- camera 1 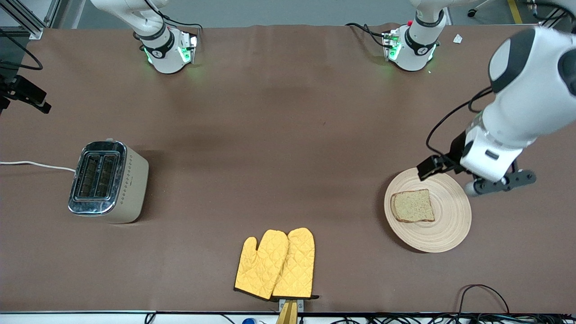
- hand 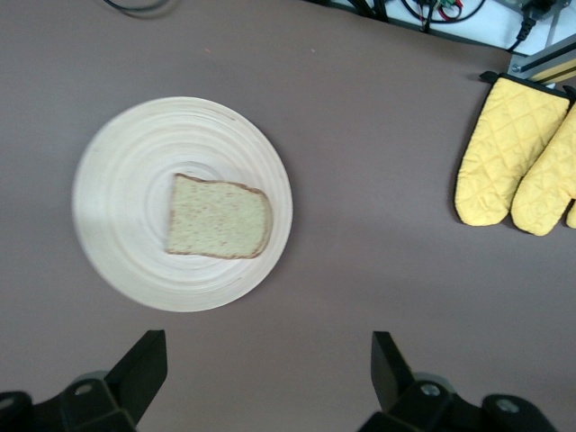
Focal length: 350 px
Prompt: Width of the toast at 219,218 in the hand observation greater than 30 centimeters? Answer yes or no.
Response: No.

